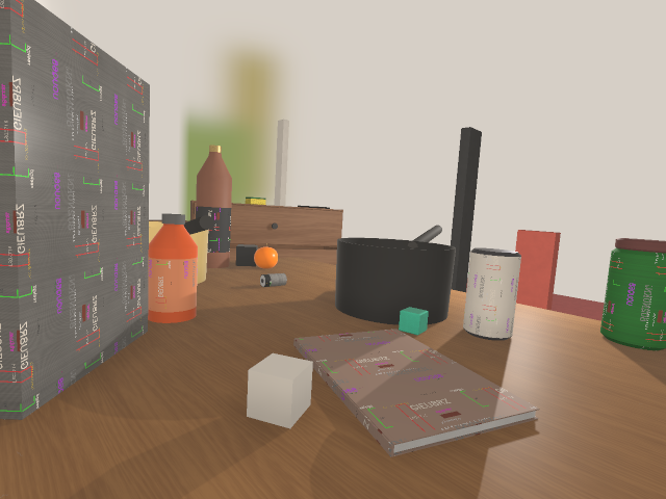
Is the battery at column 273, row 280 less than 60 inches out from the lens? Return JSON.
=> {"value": true}
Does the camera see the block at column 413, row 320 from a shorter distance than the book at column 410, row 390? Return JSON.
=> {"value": false}
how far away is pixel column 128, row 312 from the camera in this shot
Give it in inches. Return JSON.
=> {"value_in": 16.1}
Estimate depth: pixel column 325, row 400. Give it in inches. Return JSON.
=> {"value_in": 12.6}
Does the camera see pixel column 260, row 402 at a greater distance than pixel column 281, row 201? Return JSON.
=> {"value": false}
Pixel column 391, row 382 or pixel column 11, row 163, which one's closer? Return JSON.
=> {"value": "pixel column 11, row 163"}
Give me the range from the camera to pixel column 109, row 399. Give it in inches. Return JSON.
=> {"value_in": 11.8}
